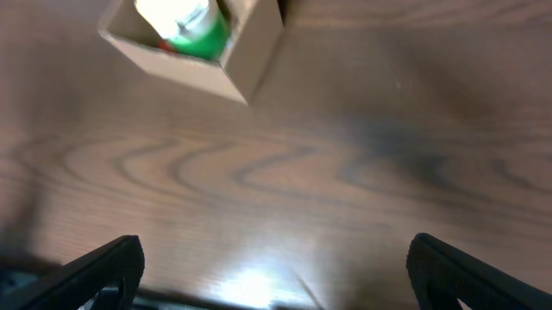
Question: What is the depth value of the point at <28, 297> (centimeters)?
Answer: 5.6 cm.

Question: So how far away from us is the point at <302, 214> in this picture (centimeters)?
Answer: 34.2 cm.

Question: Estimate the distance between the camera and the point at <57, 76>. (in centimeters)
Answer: 49.4 cm.

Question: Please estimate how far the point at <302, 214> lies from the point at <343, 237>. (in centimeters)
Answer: 5.4 cm.

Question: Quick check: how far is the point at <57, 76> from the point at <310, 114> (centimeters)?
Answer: 45.9 cm.

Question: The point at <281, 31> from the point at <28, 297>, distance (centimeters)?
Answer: 42.2 cm.

